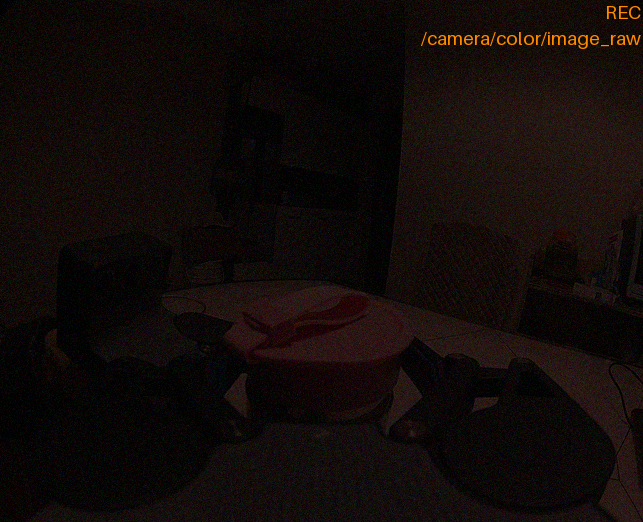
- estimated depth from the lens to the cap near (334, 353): 0.11 m.
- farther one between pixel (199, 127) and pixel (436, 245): Pixel (199, 127).
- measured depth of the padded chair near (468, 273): 1.13 m.
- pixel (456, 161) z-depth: 1.25 m.
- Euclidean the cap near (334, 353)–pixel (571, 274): 1.19 m.
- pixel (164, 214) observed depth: 2.05 m.
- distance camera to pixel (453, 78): 1.17 m.
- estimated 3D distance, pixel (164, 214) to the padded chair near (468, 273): 2.08 m.
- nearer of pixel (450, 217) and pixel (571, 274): Pixel (571, 274).
